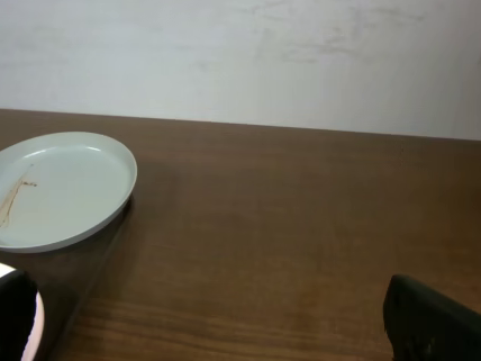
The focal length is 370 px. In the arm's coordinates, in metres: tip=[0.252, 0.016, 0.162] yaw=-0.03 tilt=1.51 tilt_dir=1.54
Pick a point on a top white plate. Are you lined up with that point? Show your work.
Top white plate: pixel (47, 191)
Spot straight below the gripper: below the picture
Gap right in the picture ≈ -0.185 m
Gap up in the picture ≈ 0.282 m
Picture right, in the arm's axes = (cos(yaw), sin(yaw)) = (cos(-0.03), sin(-0.03)) = (1.000, -0.030)
Picture up, in the arm's axes = (-sin(yaw), cos(yaw)) = (0.030, 1.000)
Move = gap right × picture right + gap up × picture up = -0.185 × (1.000, -0.030) + 0.282 × (0.030, 1.000) = (-0.177, 0.288) m
Target = tip + move = (0.252, 0.016) + (-0.177, 0.288) = (0.075, 0.304) m
Length of the move = √((-0.177)² + 0.288²) = 0.338 m
Lined up (within 0.02 m)? 0.338 ≥ 0.02, so no
